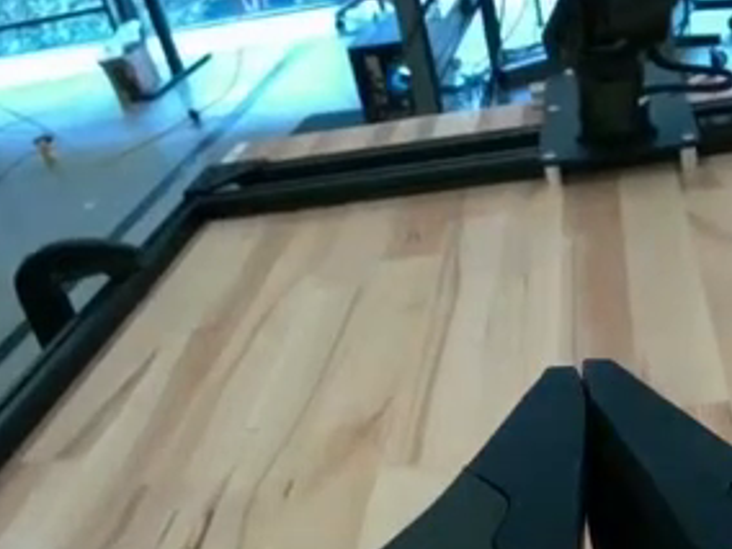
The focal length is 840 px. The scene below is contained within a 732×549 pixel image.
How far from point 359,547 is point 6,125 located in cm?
459.8

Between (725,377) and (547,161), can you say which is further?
(547,161)

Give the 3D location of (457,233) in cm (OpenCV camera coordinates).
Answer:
(6.9, -3.1, 61.7)

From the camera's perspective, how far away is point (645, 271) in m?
0.506

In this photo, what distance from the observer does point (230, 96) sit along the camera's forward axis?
4106 millimetres

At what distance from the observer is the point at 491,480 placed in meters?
0.071

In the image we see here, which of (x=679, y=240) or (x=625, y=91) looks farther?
(x=625, y=91)

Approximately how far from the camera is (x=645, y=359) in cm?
43.4

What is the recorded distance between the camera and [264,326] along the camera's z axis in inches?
22.45

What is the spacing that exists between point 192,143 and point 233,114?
1.003 feet

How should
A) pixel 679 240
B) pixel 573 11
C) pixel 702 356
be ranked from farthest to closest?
pixel 573 11, pixel 679 240, pixel 702 356

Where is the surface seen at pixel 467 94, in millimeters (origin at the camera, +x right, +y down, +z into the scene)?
(342, -596, 2732)

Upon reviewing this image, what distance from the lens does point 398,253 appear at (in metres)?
0.611

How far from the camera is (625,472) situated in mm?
78

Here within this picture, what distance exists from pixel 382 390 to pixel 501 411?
0.245 ft

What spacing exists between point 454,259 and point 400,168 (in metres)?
0.148

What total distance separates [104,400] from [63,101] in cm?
452.8

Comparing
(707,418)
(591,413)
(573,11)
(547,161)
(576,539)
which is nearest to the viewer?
(576,539)

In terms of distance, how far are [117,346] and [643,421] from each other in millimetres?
548

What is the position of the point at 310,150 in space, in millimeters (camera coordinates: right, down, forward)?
(-49, -117, 806)

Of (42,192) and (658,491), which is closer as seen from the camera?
(658,491)

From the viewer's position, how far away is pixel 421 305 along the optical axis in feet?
1.778

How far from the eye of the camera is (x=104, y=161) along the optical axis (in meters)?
3.680
